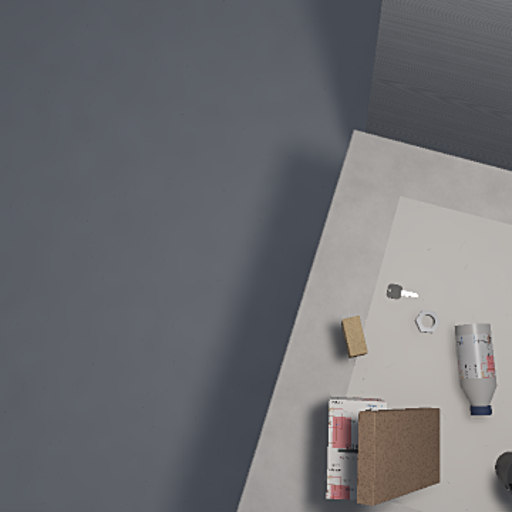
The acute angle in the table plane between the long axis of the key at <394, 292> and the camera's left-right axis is 13°.
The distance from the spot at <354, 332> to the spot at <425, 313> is 5.4 in.
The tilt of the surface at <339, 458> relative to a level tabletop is 0°.
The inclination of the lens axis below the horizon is 77°.
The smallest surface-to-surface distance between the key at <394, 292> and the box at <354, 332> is 2.4 in.
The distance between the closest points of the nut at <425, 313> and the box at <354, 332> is 3.4 in.
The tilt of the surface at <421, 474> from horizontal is 61°.
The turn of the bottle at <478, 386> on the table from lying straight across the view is 88°.
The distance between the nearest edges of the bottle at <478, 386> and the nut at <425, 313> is 0.8 in.
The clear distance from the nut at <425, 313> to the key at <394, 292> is 0.9 in.
